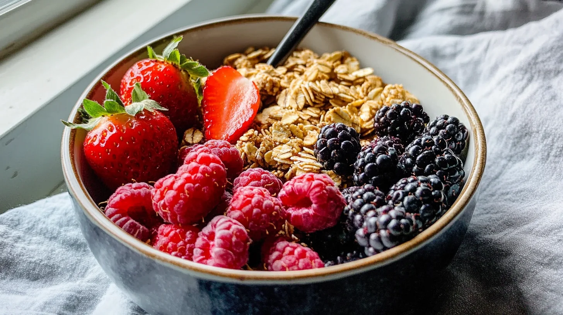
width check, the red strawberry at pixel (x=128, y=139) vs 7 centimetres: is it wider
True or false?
False

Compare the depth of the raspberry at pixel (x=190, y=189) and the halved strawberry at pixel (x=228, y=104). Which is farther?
halved strawberry

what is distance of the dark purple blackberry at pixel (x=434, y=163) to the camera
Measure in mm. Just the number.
227

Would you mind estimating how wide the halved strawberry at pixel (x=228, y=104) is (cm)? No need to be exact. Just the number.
2

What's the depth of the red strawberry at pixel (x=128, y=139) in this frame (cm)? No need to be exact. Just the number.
23

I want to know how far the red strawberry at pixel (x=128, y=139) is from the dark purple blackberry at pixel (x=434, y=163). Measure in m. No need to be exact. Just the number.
0.11

